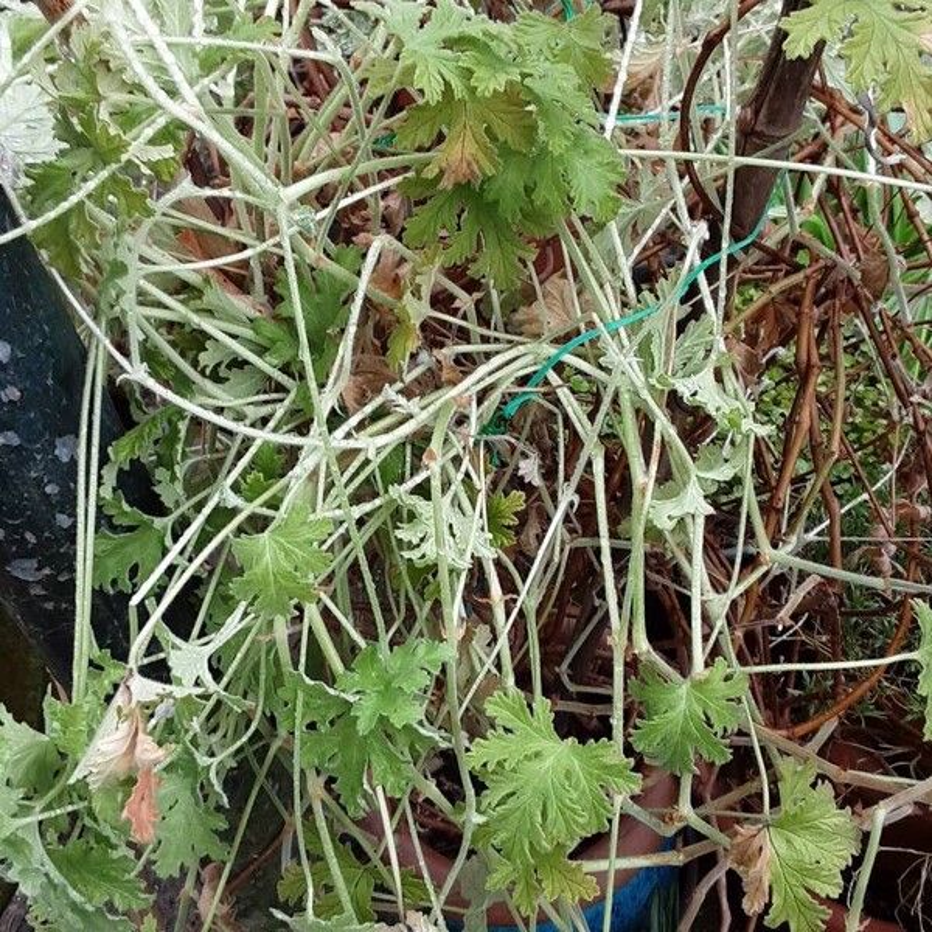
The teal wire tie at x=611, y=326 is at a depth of 1.08 metres.
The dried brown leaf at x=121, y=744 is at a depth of 0.93 metres.
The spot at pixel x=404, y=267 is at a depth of 1.15 metres.
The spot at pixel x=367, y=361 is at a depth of 1.14 metres.
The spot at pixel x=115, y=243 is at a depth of 1.05 metres.
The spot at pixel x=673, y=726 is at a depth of 1.02 metres.
